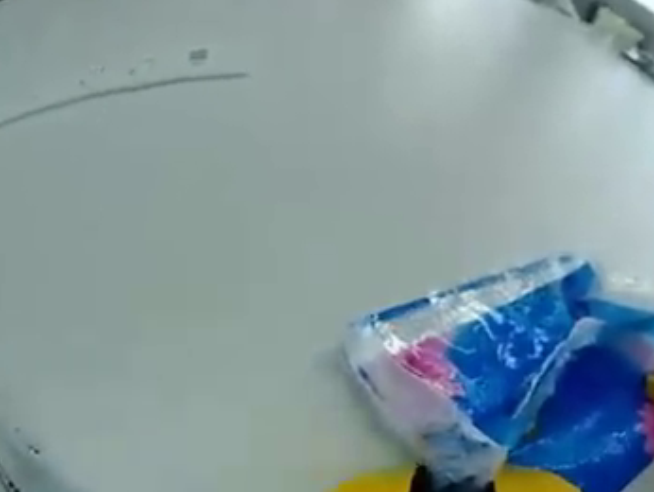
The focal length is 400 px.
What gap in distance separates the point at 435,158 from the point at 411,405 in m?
0.158

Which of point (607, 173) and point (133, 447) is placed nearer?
point (133, 447)

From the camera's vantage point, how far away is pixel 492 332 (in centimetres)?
12.8

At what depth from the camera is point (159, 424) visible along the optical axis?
4.59 inches

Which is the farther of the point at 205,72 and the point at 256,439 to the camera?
the point at 205,72

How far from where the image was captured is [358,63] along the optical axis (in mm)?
296

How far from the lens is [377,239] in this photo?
7.02 inches

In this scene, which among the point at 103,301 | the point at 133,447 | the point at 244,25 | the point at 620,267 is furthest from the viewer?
the point at 244,25

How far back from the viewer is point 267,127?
22.3cm

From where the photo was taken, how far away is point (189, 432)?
0.383 ft

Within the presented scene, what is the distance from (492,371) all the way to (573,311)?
50 mm

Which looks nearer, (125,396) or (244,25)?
(125,396)

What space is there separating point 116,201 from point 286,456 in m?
0.139

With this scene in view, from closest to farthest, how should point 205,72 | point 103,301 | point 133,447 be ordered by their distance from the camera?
point 133,447 < point 103,301 < point 205,72

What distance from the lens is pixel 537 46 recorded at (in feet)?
1.527

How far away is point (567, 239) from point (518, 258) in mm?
46

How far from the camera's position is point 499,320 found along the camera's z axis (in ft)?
0.430

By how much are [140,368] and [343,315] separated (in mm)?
79

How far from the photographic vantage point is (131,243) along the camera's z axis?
16.2cm

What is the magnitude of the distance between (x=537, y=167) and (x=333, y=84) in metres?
0.153

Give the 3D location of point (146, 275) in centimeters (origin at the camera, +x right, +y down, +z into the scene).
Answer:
(-7.5, 0.9, 15.3)

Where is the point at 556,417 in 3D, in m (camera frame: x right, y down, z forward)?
(0.078, 0.060, 0.114)

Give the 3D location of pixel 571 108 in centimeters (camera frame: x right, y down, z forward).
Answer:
(23.4, -14.8, 33.4)
